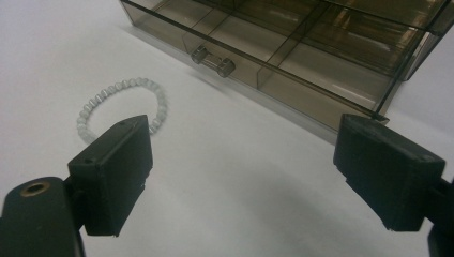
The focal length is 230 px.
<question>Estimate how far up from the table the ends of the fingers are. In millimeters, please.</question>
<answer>34 millimeters</answer>
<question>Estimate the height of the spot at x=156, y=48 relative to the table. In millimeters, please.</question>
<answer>0 millimeters</answer>
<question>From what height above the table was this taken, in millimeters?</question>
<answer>134 millimeters</answer>
